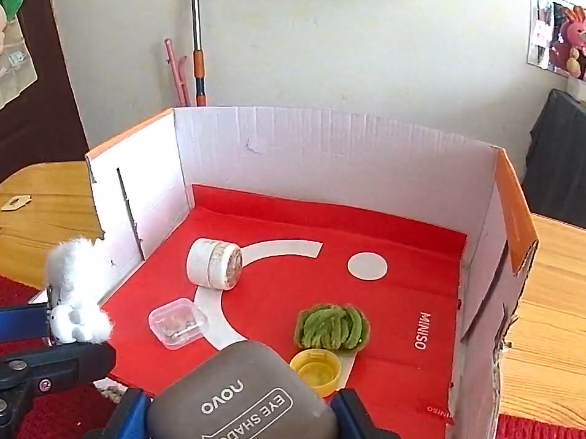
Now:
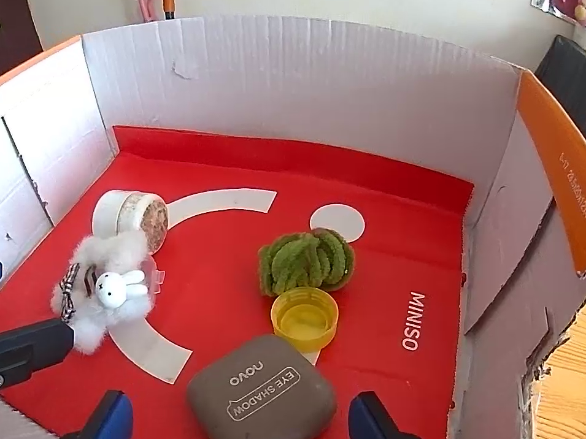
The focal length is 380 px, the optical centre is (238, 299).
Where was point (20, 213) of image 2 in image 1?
[121, 245]
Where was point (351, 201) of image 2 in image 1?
[378, 250]
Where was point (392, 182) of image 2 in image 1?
[406, 236]
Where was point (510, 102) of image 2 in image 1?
[490, 175]
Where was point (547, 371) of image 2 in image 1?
[512, 343]
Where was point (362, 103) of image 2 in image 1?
[386, 178]
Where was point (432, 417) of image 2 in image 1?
[437, 392]
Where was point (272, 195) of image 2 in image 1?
[319, 245]
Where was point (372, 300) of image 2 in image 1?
[395, 317]
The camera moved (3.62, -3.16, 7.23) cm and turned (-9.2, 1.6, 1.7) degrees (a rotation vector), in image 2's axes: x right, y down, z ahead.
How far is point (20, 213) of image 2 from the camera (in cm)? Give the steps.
Match in image 1: (121, 245)
Lens distortion: too large to triangulate
Depth by eye ≈ 21.8 cm
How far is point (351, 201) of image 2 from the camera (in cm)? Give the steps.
Match in image 1: (378, 250)
Lens distortion: too large to triangulate
Depth by eye ≈ 22.3 cm
